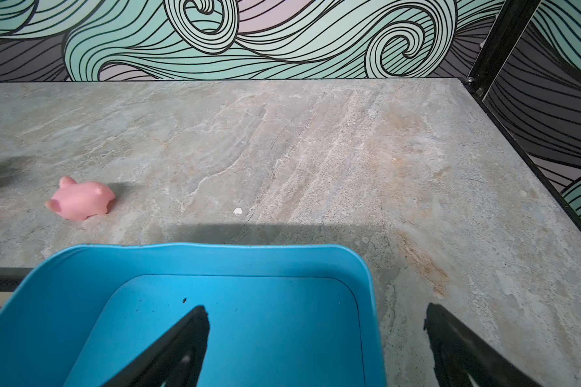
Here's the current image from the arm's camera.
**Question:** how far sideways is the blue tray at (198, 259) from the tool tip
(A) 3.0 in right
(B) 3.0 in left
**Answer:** B

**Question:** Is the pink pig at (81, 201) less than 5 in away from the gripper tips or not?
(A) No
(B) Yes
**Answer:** A

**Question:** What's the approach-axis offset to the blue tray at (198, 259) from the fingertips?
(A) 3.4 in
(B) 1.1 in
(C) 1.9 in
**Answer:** C

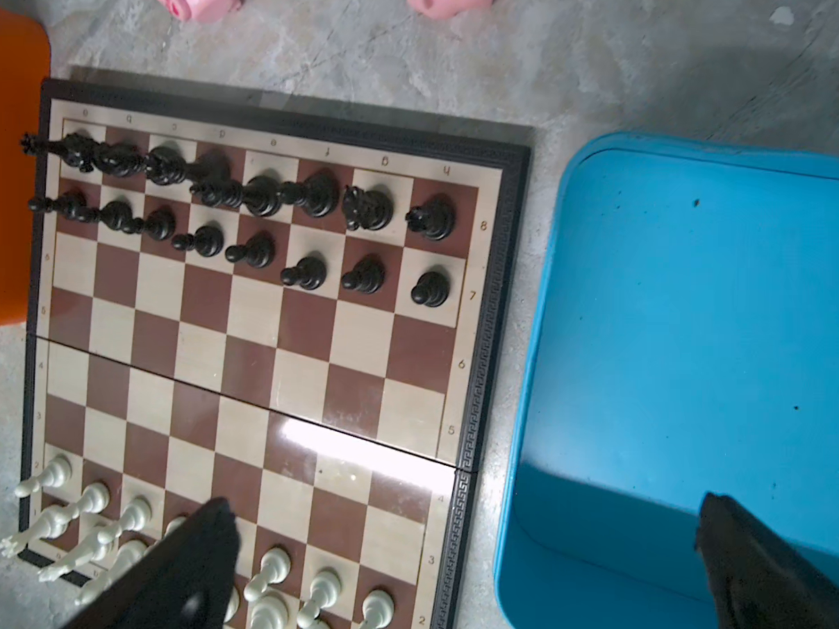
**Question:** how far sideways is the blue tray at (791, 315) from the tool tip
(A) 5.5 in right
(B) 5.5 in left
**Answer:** A

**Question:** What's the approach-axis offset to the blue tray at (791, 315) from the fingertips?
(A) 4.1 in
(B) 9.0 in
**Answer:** A

